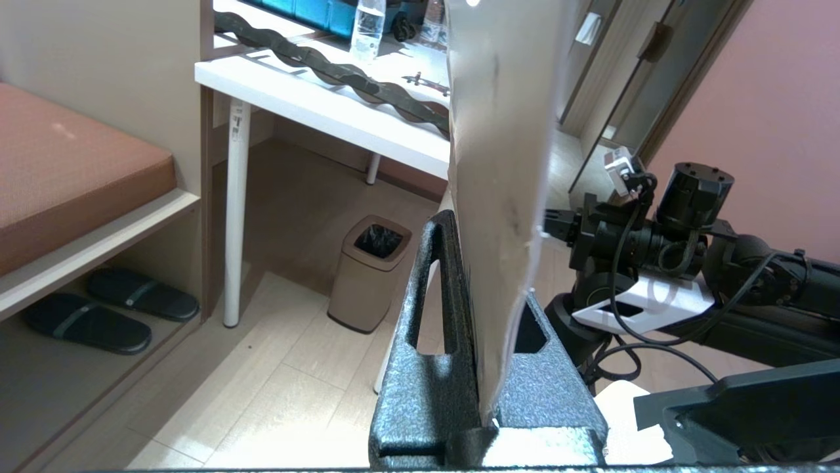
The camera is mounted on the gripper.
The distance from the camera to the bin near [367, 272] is 46.3in.
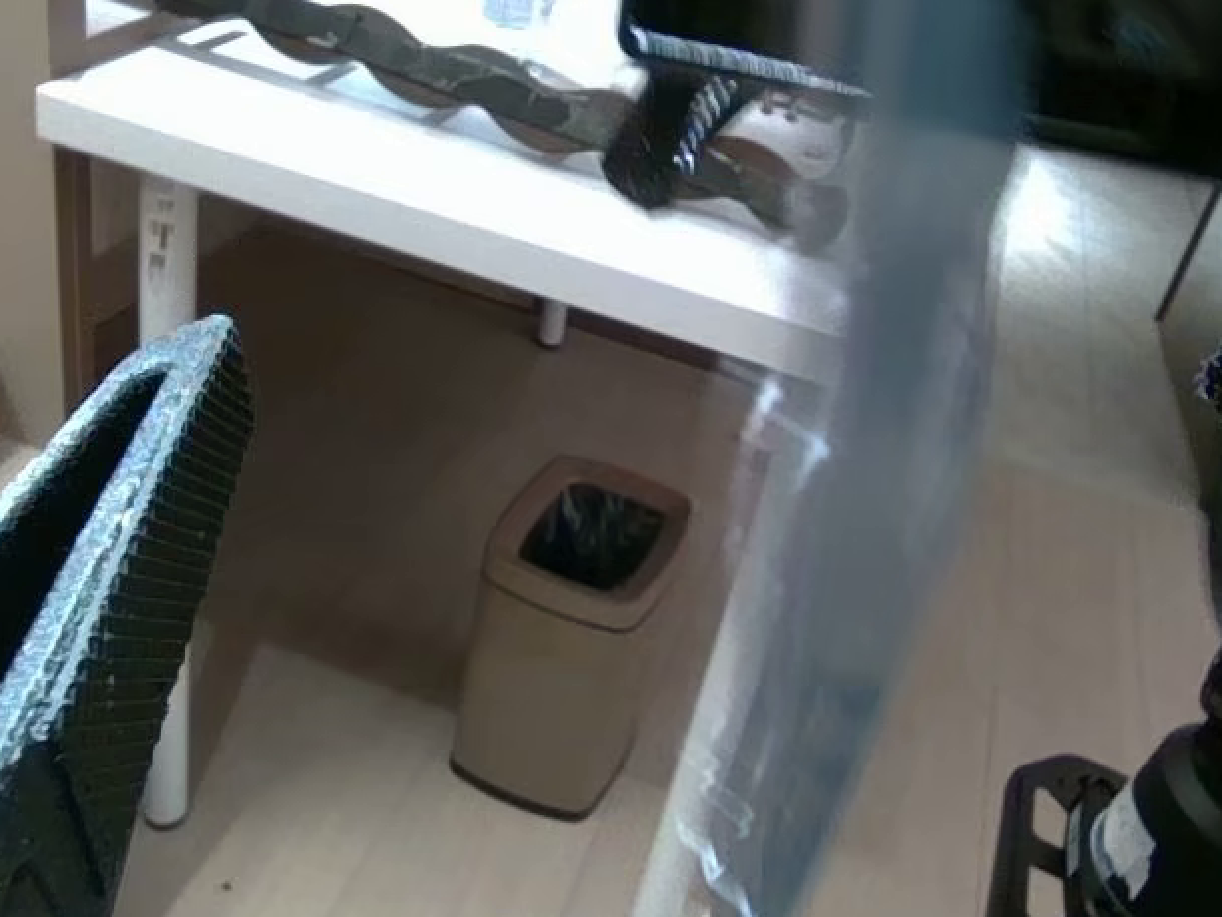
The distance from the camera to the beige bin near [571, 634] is 46.2in.
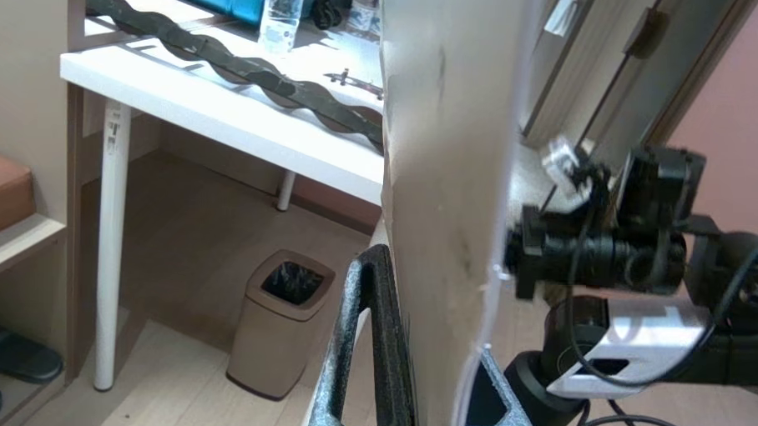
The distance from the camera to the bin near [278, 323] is 46.4in.
